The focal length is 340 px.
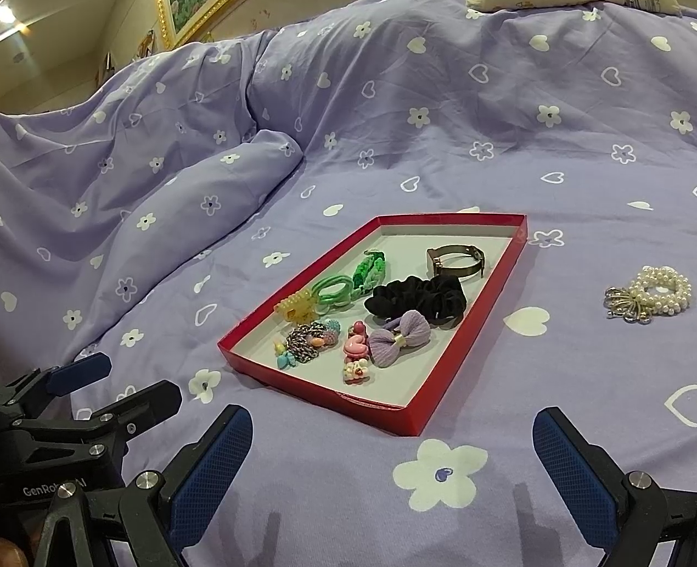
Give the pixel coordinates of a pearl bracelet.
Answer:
(652,293)

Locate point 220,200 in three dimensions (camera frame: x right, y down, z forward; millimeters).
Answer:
(-280, -180, 682)

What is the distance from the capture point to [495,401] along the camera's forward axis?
0.574 ft

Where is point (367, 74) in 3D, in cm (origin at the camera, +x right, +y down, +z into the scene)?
(2.6, -44.0, 61.3)

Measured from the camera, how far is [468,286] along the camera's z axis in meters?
0.30

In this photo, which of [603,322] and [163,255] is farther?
[163,255]

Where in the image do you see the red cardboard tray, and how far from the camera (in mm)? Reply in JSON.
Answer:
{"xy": [427, 411], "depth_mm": 180}

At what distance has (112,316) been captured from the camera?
0.51 meters

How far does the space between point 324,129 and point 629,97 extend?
0.65m

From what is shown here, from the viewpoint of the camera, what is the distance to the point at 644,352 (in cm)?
15.8

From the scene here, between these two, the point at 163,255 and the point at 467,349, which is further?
the point at 163,255

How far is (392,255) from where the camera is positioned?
41.6 centimetres

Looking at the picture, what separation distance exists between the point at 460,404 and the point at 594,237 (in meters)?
0.26

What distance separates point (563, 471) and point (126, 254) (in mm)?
702

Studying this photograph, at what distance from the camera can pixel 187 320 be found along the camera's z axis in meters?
0.43

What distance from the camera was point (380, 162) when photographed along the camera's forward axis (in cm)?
63.9

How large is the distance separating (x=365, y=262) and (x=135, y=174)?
26.09 inches

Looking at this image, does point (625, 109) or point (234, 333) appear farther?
point (625, 109)

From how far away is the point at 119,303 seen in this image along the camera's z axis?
52.5cm
